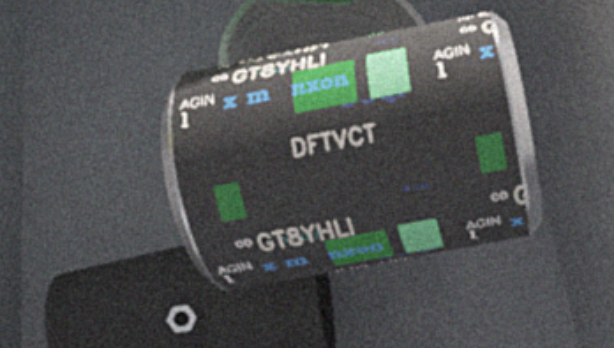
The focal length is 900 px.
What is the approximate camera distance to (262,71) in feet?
0.934

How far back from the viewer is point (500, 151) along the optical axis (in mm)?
257

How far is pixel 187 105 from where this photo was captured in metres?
0.282

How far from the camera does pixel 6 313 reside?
0.402m

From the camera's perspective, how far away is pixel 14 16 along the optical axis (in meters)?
0.475

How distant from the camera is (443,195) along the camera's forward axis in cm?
26.4

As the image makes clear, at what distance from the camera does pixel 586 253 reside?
1.247 feet
